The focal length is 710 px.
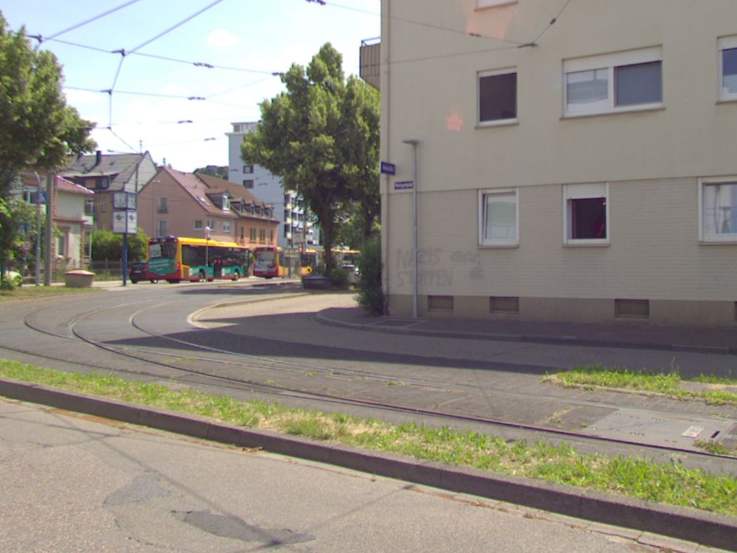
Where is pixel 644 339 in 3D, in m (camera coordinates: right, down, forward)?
(5.66, 1.25, 14.41)

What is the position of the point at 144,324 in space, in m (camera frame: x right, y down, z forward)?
(-6.07, 1.25, 19.99)

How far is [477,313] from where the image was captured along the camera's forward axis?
18110 mm

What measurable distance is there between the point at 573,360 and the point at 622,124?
6798mm

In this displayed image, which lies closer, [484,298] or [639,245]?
[639,245]

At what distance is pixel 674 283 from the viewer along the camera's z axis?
51.0 ft

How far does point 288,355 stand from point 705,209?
384 inches

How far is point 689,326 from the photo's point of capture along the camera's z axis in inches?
605

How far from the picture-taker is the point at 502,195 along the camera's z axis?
17.8 m

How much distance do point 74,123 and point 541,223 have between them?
2690 cm

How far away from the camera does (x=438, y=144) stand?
18.6 meters

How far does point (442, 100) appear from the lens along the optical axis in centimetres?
1853

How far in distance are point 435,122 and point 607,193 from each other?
492cm

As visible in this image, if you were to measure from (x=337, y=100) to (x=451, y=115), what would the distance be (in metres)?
24.4

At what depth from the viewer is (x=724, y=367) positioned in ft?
36.7

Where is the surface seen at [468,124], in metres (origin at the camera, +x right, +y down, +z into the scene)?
(2.59, -3.83, 18.16)

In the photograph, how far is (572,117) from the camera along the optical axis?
55.2 feet

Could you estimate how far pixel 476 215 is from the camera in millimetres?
18115

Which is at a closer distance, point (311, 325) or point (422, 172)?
point (422, 172)

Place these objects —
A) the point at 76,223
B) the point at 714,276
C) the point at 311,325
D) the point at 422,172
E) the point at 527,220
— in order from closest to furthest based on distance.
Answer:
the point at 714,276 → the point at 527,220 → the point at 422,172 → the point at 311,325 → the point at 76,223

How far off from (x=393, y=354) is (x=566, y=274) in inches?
239

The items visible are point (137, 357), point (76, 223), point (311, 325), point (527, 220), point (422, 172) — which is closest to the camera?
point (137, 357)

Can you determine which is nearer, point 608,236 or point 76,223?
point 608,236
